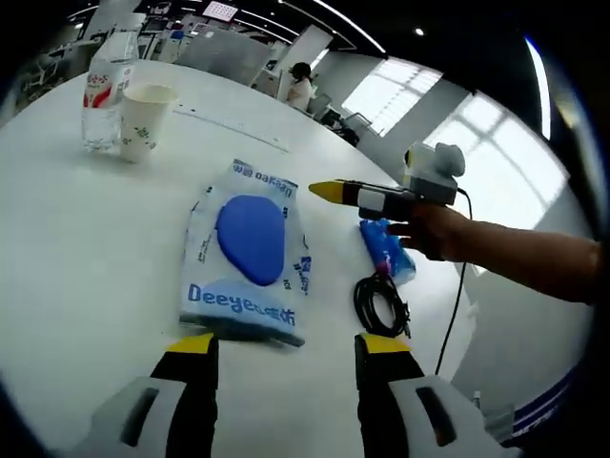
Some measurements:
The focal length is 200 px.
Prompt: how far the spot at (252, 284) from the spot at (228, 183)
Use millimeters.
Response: 120 millimeters

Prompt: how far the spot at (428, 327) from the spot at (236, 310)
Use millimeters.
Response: 356 millimeters

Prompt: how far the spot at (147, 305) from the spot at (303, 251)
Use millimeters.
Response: 165 millimeters

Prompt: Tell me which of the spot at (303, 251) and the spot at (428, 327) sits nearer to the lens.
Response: the spot at (303, 251)

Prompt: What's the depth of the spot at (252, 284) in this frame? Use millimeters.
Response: 162 millimeters

